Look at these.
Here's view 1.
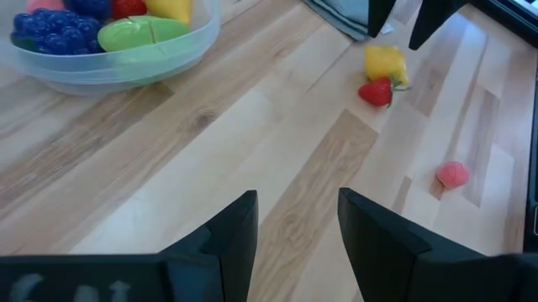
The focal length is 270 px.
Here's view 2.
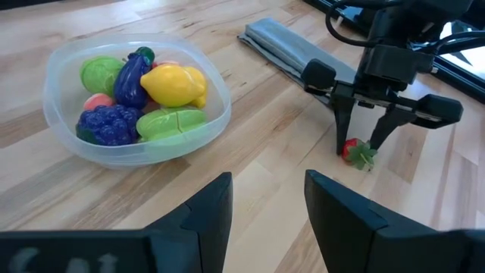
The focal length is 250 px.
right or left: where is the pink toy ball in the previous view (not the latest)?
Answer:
right
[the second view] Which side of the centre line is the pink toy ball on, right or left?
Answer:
left
